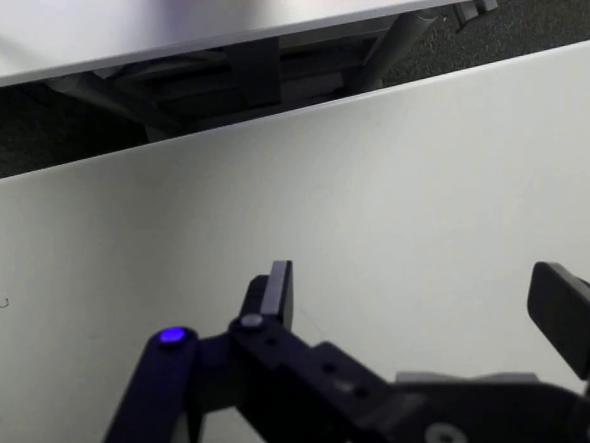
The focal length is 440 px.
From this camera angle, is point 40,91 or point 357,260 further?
point 40,91

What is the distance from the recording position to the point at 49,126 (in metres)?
1.20

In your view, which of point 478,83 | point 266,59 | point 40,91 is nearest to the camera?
point 478,83

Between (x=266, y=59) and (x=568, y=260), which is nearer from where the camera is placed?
(x=568, y=260)

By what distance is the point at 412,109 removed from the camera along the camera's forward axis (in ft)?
0.98

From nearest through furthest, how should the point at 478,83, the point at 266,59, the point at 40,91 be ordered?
the point at 478,83, the point at 266,59, the point at 40,91

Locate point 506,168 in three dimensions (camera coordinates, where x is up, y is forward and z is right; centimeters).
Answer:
(3.8, 30.2, 15.1)

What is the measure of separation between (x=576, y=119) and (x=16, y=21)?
0.49 m

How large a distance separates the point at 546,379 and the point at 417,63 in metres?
1.07

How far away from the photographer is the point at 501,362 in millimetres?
313

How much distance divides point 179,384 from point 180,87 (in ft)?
3.28

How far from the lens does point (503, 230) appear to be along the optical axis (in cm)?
30.5

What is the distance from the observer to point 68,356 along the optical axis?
1.005 feet

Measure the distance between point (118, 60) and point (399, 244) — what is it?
336mm

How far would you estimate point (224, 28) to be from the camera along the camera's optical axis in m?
0.44

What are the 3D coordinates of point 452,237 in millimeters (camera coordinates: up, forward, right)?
(-12, 305, 113)

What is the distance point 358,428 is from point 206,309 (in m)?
0.24

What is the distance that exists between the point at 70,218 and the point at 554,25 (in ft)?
4.53

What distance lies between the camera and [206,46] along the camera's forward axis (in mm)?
454

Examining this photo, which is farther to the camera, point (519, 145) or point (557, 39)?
point (557, 39)

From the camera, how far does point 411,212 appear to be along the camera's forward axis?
0.30 m

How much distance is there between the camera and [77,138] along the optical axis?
47.16 inches

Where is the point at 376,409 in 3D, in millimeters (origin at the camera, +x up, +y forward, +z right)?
(-34, 77, 15)
